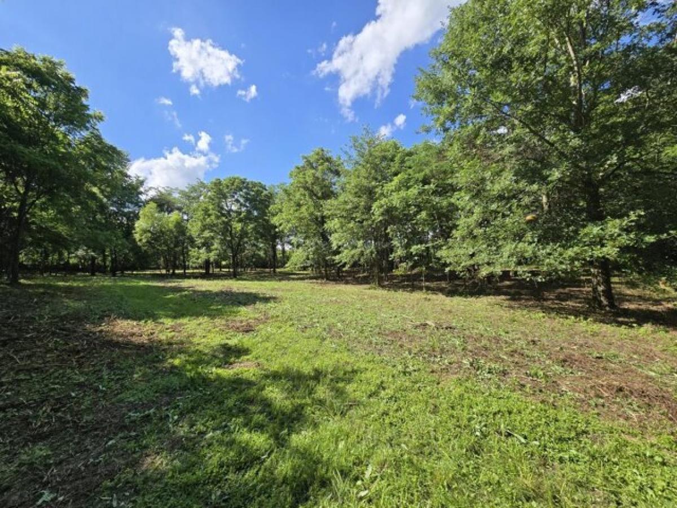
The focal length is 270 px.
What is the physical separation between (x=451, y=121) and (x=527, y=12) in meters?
3.32

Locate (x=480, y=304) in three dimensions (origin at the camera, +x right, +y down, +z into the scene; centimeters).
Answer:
(577, 205, 1094)

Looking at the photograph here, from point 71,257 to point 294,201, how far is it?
25126 mm

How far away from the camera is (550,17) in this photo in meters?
7.84

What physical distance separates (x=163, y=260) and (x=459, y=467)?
49.6 meters

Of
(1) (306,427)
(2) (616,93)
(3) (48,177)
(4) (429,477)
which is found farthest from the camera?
(3) (48,177)

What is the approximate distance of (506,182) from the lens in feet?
27.7

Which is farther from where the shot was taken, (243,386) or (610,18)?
(610,18)

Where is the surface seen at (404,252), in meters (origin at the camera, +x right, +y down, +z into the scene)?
(3.81, -0.11, 15.46)

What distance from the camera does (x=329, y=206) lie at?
66.7 ft

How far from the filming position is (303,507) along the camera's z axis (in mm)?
2133

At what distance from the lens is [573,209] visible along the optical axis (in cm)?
936

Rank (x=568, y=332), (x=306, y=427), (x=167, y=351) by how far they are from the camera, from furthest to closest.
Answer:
(x=568, y=332), (x=167, y=351), (x=306, y=427)

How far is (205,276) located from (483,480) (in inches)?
1355

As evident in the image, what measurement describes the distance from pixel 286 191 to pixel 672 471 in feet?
85.0

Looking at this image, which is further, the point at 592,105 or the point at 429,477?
the point at 592,105

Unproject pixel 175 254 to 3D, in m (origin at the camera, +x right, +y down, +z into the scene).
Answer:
(-21.90, 0.11, 36.19)

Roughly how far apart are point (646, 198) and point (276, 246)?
138ft

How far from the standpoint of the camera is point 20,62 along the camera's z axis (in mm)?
10477

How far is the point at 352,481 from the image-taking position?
7.84ft

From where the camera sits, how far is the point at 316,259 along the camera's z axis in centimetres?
2314

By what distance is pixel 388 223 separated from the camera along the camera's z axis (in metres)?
17.5

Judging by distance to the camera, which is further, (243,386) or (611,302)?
(611,302)
